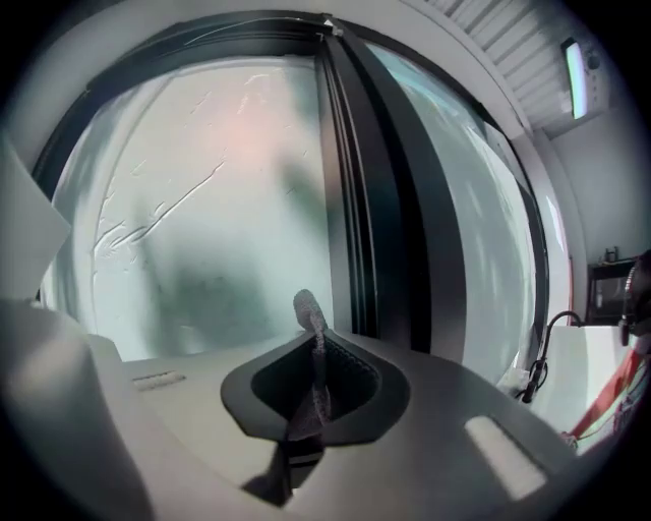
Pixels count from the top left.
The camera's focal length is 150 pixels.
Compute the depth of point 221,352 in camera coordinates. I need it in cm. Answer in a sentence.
The depth of point 221,352 is 14.5cm.

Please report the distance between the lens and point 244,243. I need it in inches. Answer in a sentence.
The range from the camera to point 244,243 is 6.6in.

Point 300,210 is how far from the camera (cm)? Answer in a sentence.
Point 300,210 appears at a camera distance of 19.0cm.

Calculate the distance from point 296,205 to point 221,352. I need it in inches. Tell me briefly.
Straight-line distance, point 296,205 to point 221,352: 8.1in.

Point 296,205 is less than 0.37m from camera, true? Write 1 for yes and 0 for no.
1

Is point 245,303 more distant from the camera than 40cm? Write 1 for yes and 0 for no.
0

